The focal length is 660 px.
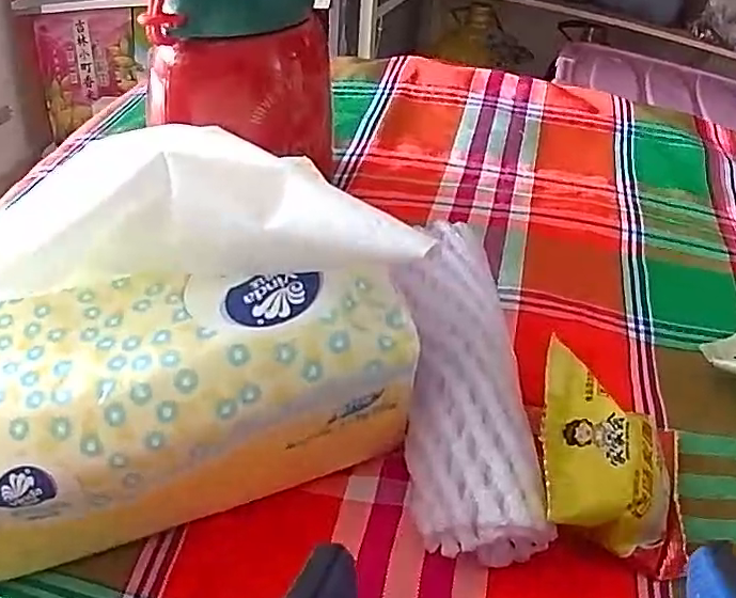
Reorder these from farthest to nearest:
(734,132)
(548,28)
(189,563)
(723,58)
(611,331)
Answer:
(548,28) > (723,58) > (734,132) > (611,331) > (189,563)

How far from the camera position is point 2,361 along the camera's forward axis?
0.14 m

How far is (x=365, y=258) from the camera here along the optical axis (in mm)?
150

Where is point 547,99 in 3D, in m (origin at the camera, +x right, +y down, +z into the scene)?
(0.098, -0.117, 0.357)

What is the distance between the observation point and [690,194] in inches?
12.04

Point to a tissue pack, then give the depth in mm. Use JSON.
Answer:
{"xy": [145, 387], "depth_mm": 140}

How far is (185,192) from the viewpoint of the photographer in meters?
0.15

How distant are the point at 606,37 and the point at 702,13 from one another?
183mm

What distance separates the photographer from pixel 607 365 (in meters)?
0.21

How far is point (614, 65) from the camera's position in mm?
990

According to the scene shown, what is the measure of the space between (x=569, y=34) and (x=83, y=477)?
3.896ft

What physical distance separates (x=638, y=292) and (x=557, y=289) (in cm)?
3.5

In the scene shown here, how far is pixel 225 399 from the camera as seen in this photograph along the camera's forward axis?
144 millimetres

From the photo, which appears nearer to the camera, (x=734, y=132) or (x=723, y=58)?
(x=734, y=132)

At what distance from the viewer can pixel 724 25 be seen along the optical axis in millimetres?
949

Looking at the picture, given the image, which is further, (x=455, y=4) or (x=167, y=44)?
(x=455, y=4)

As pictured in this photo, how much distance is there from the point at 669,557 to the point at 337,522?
0.09m

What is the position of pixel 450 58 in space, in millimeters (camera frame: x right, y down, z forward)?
(140, -470, 1216)
